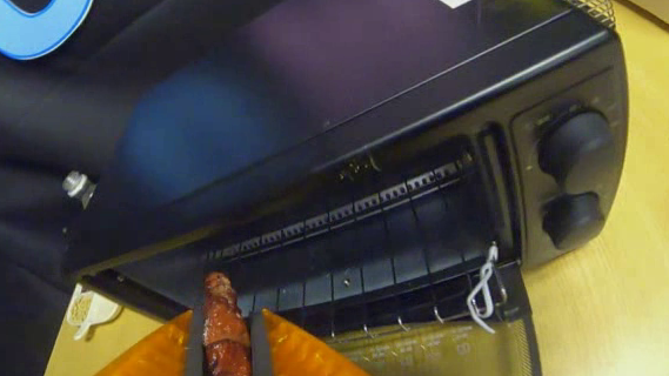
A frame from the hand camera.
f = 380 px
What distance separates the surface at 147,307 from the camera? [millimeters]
The camera is 241 millimeters from the surface at 147,307.

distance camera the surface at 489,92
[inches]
It's roughly 4.8 inches from the lens.

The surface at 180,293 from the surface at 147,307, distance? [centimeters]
3.2 centimeters

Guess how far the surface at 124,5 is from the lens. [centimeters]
51.2 centimeters or so.

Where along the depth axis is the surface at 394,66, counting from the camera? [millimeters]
Maybe 156 millimeters.

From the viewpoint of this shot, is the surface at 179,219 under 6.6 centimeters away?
No

